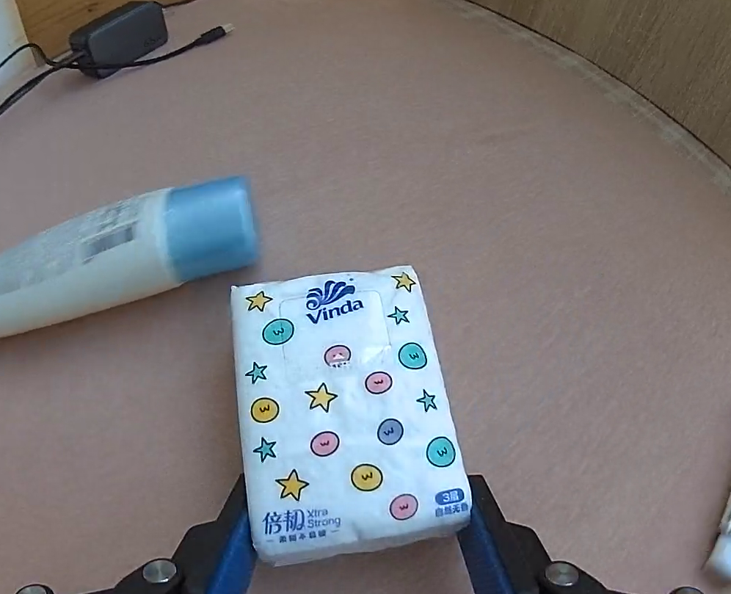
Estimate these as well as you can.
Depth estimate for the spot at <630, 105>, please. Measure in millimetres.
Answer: Around 269 millimetres.
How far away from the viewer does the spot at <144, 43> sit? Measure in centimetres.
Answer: Depth: 27.4 centimetres.
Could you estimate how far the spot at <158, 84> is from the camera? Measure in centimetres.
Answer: 25.1 centimetres or so.
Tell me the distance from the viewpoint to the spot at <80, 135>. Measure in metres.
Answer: Roughly 0.223 metres from the viewpoint.
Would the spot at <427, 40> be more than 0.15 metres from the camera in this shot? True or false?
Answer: True
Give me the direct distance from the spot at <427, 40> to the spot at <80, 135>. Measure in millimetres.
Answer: roughly 239 millimetres
